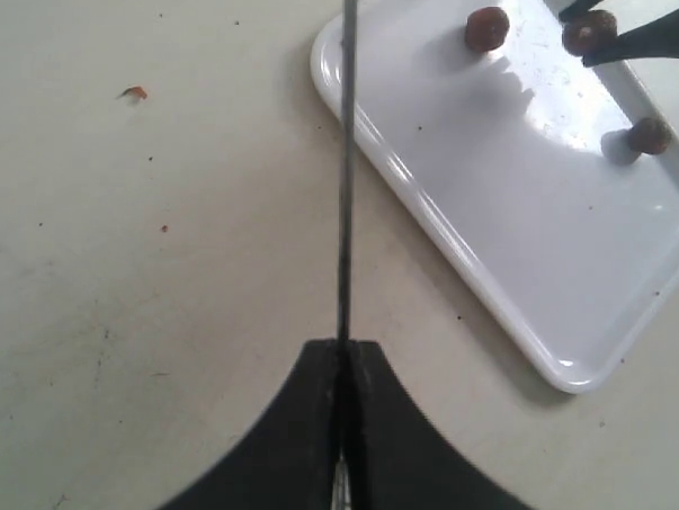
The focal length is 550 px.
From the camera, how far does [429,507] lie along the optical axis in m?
0.064

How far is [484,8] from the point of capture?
0.319 meters

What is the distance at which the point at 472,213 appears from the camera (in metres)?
0.322

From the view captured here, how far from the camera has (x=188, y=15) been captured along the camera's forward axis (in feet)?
0.919

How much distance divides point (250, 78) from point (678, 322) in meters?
0.311

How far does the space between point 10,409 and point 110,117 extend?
136mm

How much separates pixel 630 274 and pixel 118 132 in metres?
0.313

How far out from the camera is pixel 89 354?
25.0 centimetres

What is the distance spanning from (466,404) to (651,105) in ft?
0.782

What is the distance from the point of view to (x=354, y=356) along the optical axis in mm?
107

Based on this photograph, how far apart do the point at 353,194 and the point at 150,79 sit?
0.383ft

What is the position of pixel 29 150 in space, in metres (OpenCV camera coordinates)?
(-0.139, -0.047, 0.250)

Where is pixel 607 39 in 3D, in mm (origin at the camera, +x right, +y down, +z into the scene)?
(144, -116, 296)

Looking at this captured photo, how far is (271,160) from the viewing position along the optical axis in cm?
28.7

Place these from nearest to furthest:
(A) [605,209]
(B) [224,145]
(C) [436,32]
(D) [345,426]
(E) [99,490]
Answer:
(D) [345,426], (E) [99,490], (B) [224,145], (C) [436,32], (A) [605,209]

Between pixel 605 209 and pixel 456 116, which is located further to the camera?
pixel 605 209

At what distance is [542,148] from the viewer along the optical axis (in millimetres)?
344

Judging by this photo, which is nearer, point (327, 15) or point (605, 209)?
point (327, 15)

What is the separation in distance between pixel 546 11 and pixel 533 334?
0.679 feet

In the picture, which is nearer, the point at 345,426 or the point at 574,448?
the point at 345,426

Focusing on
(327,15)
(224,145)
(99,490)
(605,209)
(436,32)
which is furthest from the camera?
(605,209)

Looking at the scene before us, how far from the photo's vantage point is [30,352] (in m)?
0.243

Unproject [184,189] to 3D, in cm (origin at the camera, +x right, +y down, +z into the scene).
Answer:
(-7.6, -3.2, 27.1)
